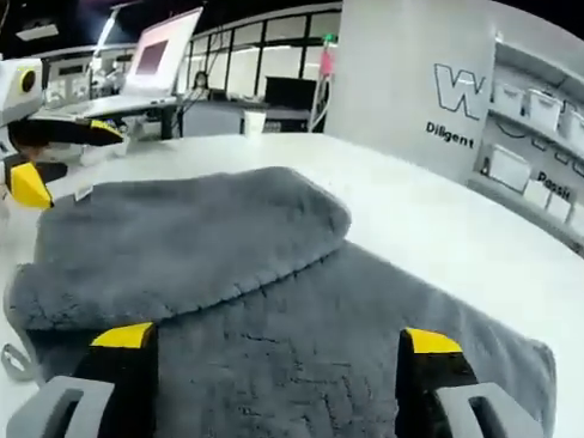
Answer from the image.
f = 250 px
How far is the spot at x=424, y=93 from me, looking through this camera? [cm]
about 210.2 centimeters

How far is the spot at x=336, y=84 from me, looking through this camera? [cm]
about 261.2 centimeters

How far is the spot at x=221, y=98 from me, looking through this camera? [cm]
about 267.7 centimeters

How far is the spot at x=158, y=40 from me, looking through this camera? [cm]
about 50.5 centimeters

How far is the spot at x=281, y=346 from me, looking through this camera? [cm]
about 15.9 centimeters

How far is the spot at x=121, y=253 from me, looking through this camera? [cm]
about 20.4 centimeters

